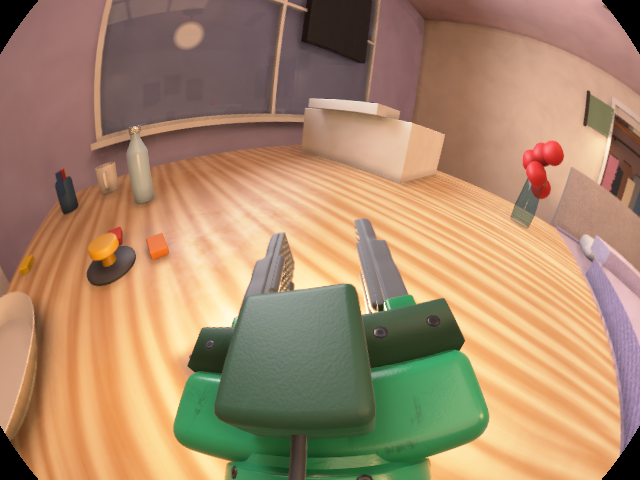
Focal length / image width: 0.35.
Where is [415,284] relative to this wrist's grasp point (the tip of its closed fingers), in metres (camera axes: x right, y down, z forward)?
(0.134, 0.062, 0.135)

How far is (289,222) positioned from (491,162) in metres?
2.859

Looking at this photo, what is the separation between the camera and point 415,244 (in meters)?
0.388

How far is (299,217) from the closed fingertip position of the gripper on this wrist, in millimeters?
276

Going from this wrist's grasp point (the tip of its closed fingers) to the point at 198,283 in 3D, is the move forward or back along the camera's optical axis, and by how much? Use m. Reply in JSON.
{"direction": "forward", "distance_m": 0.092}

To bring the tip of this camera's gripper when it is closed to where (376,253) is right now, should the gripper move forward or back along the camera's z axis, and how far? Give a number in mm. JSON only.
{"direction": "back", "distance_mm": 46}

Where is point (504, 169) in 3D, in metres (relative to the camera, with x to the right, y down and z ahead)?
(2.231, -0.852, 1.951)

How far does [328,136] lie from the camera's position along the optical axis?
0.883 m

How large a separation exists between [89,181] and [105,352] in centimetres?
111.0

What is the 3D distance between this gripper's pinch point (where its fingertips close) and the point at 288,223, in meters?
0.254

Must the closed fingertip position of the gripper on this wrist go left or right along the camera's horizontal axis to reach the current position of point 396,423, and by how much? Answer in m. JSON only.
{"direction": "right", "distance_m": 0.016}

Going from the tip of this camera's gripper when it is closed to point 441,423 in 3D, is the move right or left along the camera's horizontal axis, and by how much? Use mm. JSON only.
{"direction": "right", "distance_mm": 27}

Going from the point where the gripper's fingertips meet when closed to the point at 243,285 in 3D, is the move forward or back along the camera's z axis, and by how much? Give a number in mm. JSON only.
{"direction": "forward", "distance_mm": 102}

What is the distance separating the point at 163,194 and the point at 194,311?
0.426 m

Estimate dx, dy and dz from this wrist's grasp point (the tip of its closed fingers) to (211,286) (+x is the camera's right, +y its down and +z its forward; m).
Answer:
(-0.136, 0.056, 0.091)

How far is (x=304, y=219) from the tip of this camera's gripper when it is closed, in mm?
269

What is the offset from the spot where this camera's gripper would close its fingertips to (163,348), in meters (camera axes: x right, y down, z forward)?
(-0.158, 0.106, 0.007)

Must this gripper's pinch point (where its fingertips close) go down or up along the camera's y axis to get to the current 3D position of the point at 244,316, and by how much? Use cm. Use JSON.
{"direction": "down", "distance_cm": 1.7}

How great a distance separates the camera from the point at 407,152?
679 millimetres

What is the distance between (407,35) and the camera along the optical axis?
1.702m
